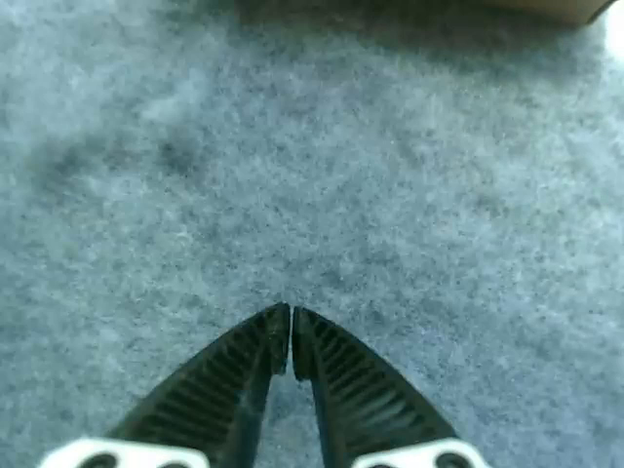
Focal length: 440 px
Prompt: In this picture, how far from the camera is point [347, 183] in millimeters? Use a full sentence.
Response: The distance between the camera and point [347, 183] comes out to 142 mm.

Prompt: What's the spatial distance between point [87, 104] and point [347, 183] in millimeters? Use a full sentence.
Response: As the crow flies, point [87, 104] to point [347, 183] is 87 mm.

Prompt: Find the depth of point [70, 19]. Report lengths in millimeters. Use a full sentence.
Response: The distance between the lens and point [70, 19] is 144 mm.

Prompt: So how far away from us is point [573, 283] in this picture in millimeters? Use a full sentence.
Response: The depth of point [573, 283] is 141 mm.

